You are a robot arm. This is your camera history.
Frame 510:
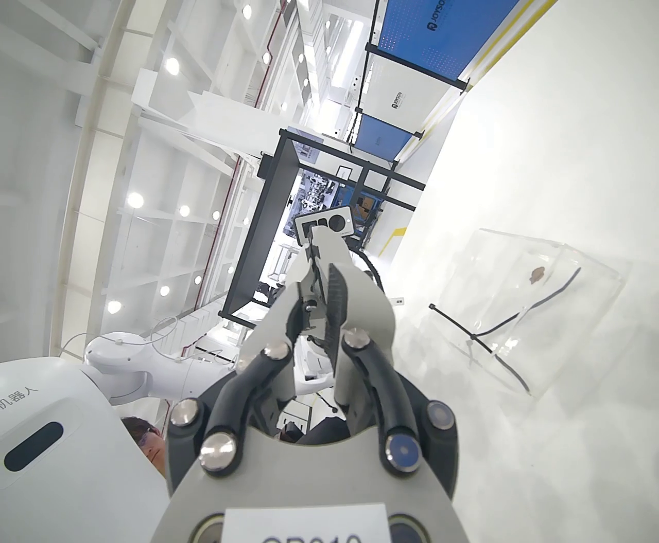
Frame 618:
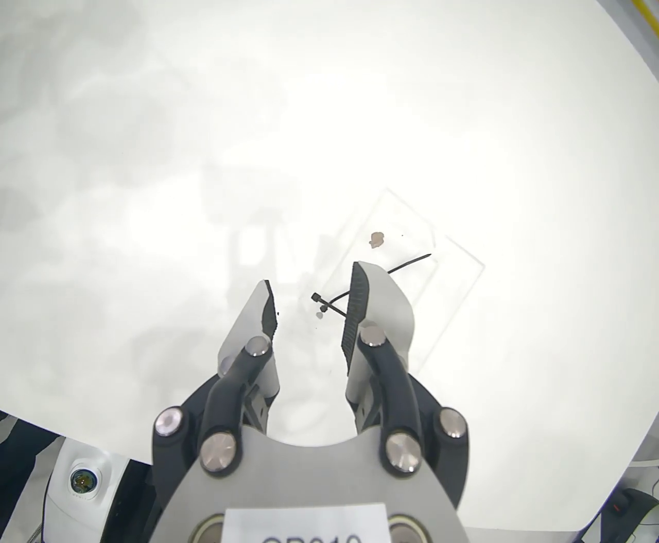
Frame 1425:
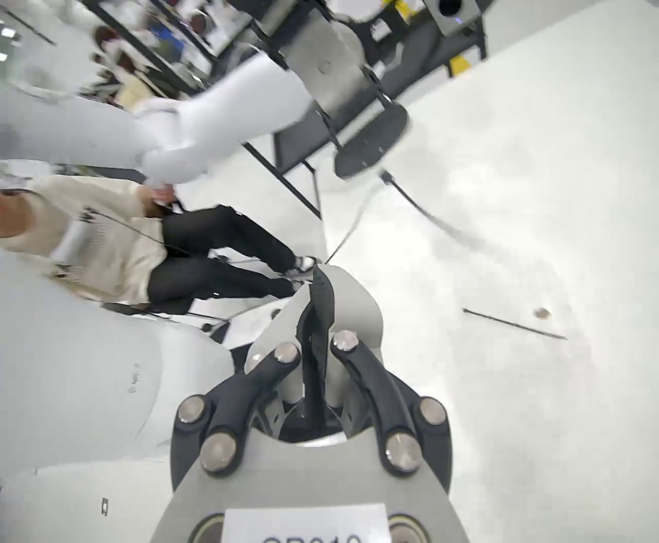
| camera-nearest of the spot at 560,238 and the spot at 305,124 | the spot at 560,238 |
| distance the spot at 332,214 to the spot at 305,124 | 2 ft |
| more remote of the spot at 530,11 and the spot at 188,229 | the spot at 530,11 |
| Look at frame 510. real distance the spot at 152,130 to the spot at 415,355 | 10 ft |
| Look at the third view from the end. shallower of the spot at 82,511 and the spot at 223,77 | the spot at 82,511 |
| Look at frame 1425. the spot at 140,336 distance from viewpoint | 1 ft |
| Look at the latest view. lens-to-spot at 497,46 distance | 3 ft |
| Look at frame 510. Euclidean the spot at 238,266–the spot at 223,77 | 10 ft |
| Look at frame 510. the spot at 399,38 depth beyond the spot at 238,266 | 3 ft |
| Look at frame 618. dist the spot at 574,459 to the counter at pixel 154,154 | 2 ft |
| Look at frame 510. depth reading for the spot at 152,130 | 8 ft |
